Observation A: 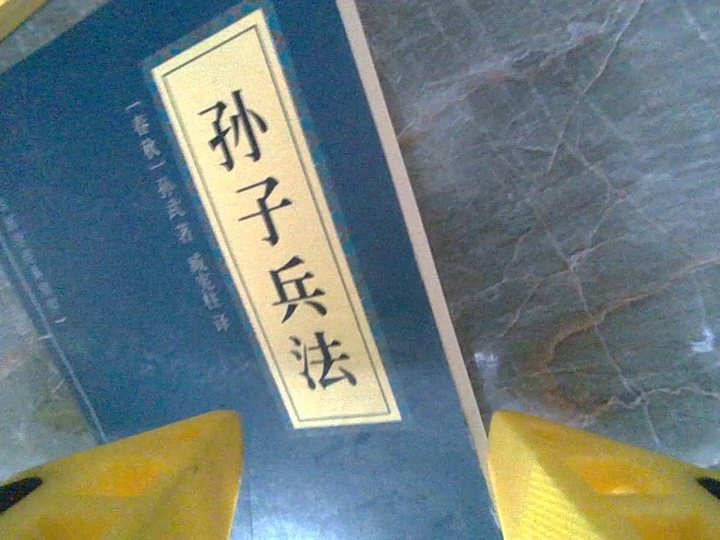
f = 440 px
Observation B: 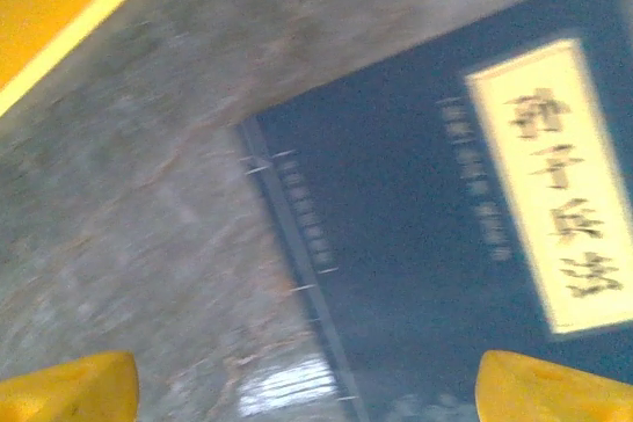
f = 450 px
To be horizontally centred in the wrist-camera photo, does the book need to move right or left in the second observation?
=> Left.
